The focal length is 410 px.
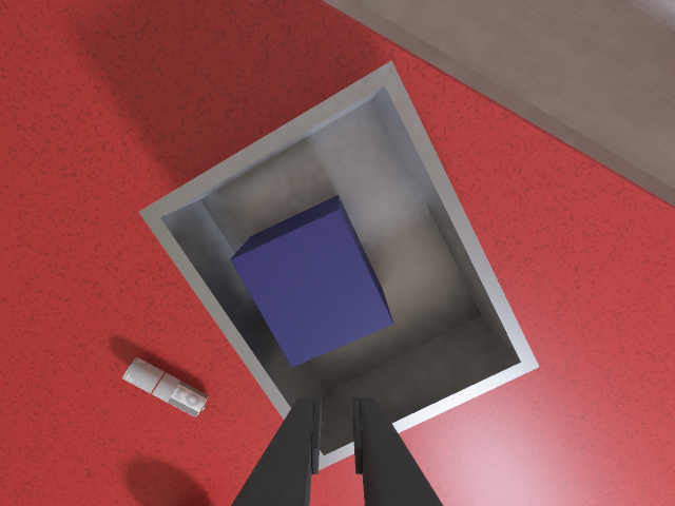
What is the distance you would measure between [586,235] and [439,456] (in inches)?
6.69

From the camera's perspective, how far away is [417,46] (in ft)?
2.571

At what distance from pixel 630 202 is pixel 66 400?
1.183ft

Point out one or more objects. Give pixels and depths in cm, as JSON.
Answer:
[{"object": "block", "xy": [313, 283], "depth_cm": 19.0}, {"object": "bin", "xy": [396, 239], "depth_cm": 23.2}, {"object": "battery", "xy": [166, 387], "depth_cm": 24.6}]

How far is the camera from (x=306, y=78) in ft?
0.696

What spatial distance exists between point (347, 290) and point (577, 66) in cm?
56.5

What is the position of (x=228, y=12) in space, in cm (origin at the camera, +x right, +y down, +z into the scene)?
(-5.4, -12.0, 20.4)

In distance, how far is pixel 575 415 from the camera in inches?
10.55

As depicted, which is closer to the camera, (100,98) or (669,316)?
(100,98)

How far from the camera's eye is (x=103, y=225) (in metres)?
0.232

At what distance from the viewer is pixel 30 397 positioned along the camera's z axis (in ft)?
0.858

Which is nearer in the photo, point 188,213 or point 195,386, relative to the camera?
point 188,213

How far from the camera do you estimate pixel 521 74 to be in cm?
69.1

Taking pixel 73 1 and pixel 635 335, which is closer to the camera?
pixel 73 1

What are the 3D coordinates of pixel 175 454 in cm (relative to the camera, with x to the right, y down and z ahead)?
(-10.8, 13.5, 27.4)

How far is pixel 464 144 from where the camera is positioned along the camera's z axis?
222 millimetres

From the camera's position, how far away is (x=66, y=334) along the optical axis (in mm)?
250
